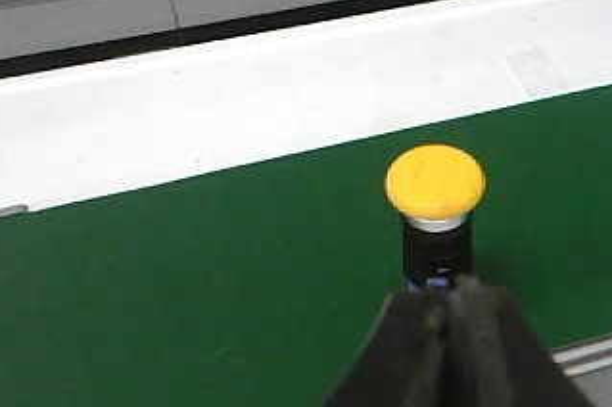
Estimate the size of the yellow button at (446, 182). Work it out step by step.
True span ≈ 3.5 cm
Edges: (386, 182), (484, 182)
Span in the image = 484 - 386 = 98 px
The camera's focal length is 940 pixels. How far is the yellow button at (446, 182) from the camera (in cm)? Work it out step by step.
Distance from the camera = focal length × true span / span in the image = 940 × 3.5 / 98 = 33.6 cm
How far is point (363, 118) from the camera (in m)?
0.59
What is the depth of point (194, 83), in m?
0.62
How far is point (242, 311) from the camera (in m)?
0.41
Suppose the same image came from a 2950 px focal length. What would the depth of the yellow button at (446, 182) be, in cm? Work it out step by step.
Distance from the camera = focal length × true span / span in the image = 2950 × 3.5 / 98 = 105.4 cm
